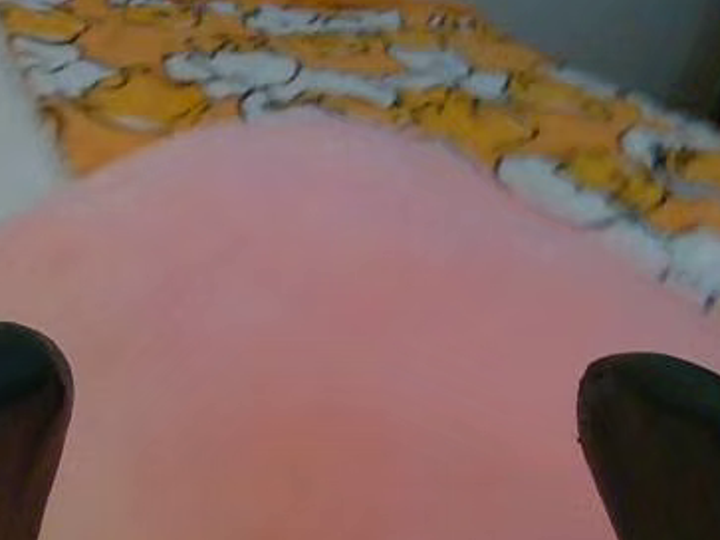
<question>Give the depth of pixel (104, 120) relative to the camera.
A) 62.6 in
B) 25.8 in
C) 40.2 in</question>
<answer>B</answer>
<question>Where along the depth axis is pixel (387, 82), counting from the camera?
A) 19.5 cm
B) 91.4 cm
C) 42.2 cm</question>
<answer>B</answer>
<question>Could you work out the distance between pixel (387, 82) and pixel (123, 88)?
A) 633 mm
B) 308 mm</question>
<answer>B</answer>
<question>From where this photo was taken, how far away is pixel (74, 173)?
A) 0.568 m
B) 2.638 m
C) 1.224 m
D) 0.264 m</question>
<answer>A</answer>
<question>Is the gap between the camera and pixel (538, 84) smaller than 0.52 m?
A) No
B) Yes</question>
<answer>A</answer>
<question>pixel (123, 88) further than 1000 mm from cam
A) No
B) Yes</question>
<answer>A</answer>
